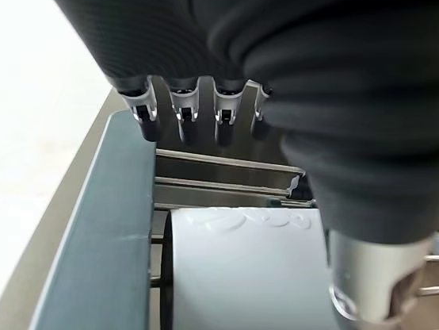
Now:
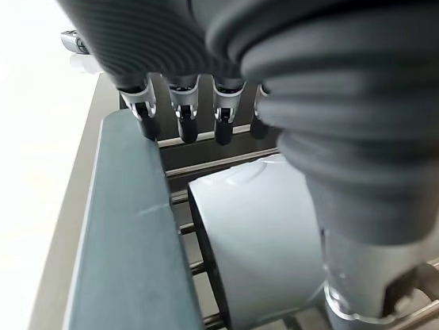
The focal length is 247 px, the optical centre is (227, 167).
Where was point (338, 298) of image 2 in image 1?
on the gripper
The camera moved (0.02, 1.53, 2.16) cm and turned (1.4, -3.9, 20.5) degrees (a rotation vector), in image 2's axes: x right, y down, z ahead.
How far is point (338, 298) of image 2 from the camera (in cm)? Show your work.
In image 1: it moves with the camera, so can't triangulate
Depth ≈ 7.9 cm
